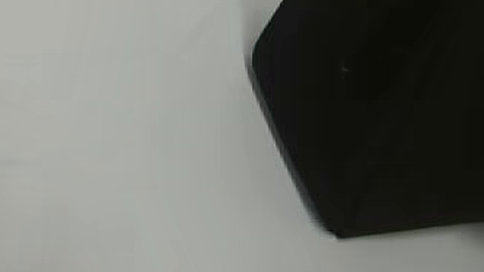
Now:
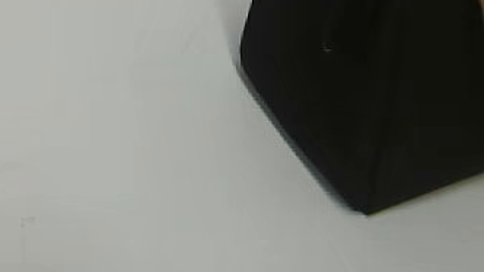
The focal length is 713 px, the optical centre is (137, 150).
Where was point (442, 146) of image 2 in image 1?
[430, 191]
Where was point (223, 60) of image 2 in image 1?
[235, 57]
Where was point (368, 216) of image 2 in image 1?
[340, 239]
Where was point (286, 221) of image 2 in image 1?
[263, 228]
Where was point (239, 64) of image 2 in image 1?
[251, 65]
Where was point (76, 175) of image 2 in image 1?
[67, 133]
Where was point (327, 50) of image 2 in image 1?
[345, 72]
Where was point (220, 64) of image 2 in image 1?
[232, 58]
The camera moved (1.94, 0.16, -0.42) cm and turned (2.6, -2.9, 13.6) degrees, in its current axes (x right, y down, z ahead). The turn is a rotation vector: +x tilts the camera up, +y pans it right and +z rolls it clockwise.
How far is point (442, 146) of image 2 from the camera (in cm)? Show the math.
Match in image 1: (430, 191)
Lens distortion: small
Corrected for the turn = (430, 191) rotated by (-2.6, 2.9, -13.6) degrees = (479, 148)
Shift in x = 479 - 442 = 37 px
Pixels from centre = 479 - 137 = 342 px
Depth = (focal length × move right - pixels from centre × move ahead) / shift = (713 × 1.94 - 342 × (-0.42)) / 37 = (1383.22 - (-143.64)) / 37 = 1526.86 / 37 = 41.3 cm
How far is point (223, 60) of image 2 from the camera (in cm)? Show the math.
Match in image 1: (235, 57)
Lens distortion: small
Corrected for the turn = (235, 57) rotated by (-2.6, 2.9, -13.6) degrees = (250, 64)
Shift in x = 250 - 223 = 27 px
Pixels from centre = 250 - 137 = 113 px
Depth = (focal length × move right - pixels from centre × move ahead) / shift = (713 × 1.94 - 113 × (-0.42)) / 27 = (1383.22 - (-47.46)) / 27 = 1430.68 / 27 = 53.0 cm
